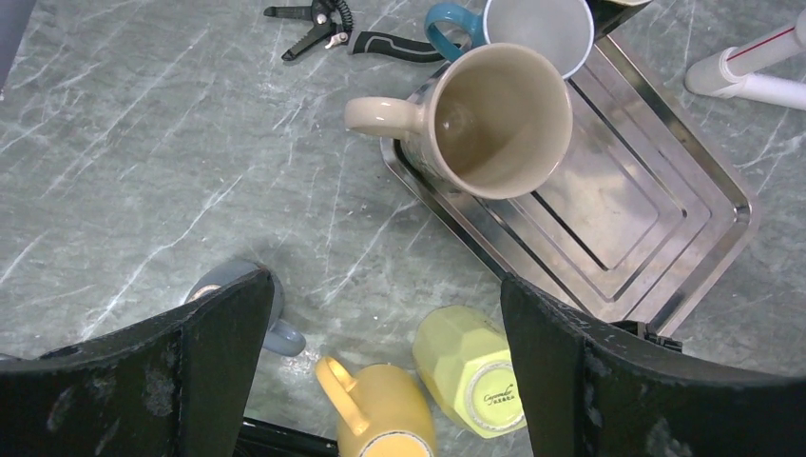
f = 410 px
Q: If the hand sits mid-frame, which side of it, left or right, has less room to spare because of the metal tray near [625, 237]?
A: right
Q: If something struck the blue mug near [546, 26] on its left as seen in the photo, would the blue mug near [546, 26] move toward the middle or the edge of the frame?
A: the edge
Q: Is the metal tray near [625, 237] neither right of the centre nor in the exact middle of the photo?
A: no
